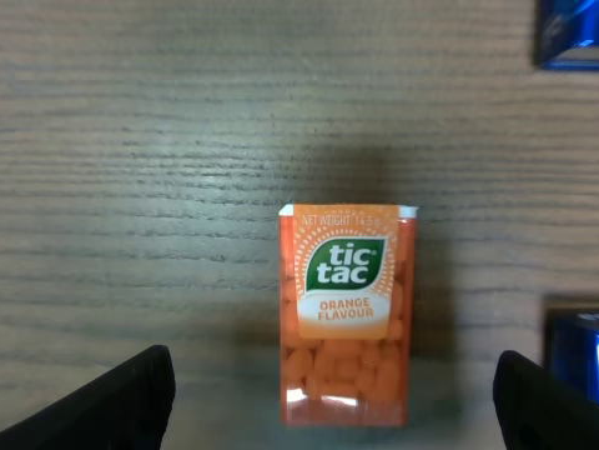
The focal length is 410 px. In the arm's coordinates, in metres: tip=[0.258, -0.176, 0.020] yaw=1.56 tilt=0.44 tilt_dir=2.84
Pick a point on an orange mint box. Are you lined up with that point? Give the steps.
Orange mint box: pixel (345, 316)
Going straight down, the gripper lands at: (326, 373)
Error right in the image ≈ 0.004 m
Error up in the image ≈ 0.014 m
Image right, in the arm's axes = (cos(yaw), sin(yaw)) = (cos(1.56), sin(1.56)) = (0.011, 1.000)
Image up, in the arm's axes = (-sin(yaw), cos(yaw)) = (-1.000, 0.011)
Move = error right × image right + error up × image up = 0.004 × (0.011, 1.000) + 0.014 × (-1.000, 0.011) = (-0.014, 0.004) m
New position = tip + move = (0.258, -0.176) + (-0.014, 0.004) = (0.244, -0.172) m
Length of the move = √((-0.014)² + 0.004²) = 0.015 m
Lined up (within 0.02 m)? 0.015 < 0.02, so yes
